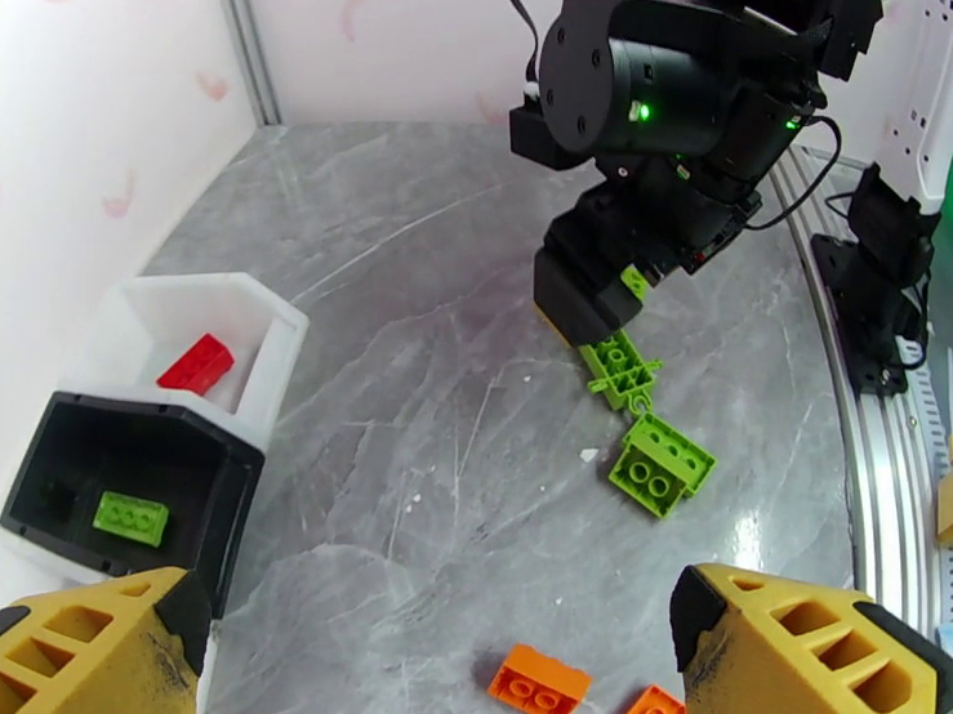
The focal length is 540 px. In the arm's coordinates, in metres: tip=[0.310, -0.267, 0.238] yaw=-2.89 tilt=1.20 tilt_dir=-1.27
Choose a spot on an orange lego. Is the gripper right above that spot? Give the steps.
Orange lego: pixel (530, 682)
Going straight down, the gripper lands at: (493, 681)
Offset right in the picture ≈ 0.020 m
Offset up in the picture ≈ -0.002 m
Picture right, in the arm's axes = (cos(yaw), sin(yaw)) = (cos(-2.89), sin(-2.89)) = (-0.969, -0.249)
Picture up, in the arm's axes = (-sin(yaw), cos(yaw)) = (0.249, -0.969)
Move = offset right × picture right + offset up × picture up = 0.020 × (-0.969, -0.249) + (-0.002) × (0.249, -0.969) = (-0.020, -0.003) m
New position = tip + move = (0.310, -0.267) + (-0.020, -0.003) = (0.290, -0.270) m
Distance to move = √((-0.020)² + (-0.003)²) = 0.02022 m
Lined up (within 0.02 m)? 0.02022 ≥ 0.02, so no
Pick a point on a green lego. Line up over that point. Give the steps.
Green lego: pixel (127, 516)
Going straight down, the gripper lands at: (493, 681)
Offset right in the picture ≈ -0.260 m
Offset up in the picture ≈ 0.097 m
Picture right, in the arm's axes = (cos(yaw), sin(yaw)) = (cos(-2.89), sin(-2.89)) = (-0.969, -0.249)
Picture up, in the arm's axes = (-sin(yaw), cos(yaw)) = (0.249, -0.969)
Move = offset right × picture right + offset up × picture up = -0.260 × (-0.969, -0.249) + 0.097 × (0.249, -0.969) = (0.276, -0.029) m
New position = tip + move = (0.310, -0.267) + (0.276, -0.029) = (0.586, -0.296) m
Distance to move = √(0.276² + (-0.029)²) = 0.278 m
Lined up already (within 0.02 m)? 0.278 ≥ 0.02, so no
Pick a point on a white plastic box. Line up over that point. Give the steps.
White plastic box: pixel (151, 317)
Going straight down, the gripper lands at: (493, 681)
Offset right in the picture ≈ -0.284 m
Offset up in the picture ≈ 0.276 m
Picture right, in the arm's axes = (cos(yaw), sin(yaw)) = (cos(-2.89), sin(-2.89)) = (-0.969, -0.249)
Picture up, in the arm's axes = (-sin(yaw), cos(yaw)) = (0.249, -0.969)
Move = offset right × picture right + offset up × picture up = -0.284 × (-0.969, -0.249) + 0.276 × (0.249, -0.969) = (0.344, -0.197) m
New position = tip + move = (0.310, -0.267) + (0.344, -0.197) = (0.654, -0.464) m
Distance to move = √(0.344² + (-0.197)²) = 0.396 m
Lined up already (within 0.02 m)? 0.396 ≥ 0.02, so no
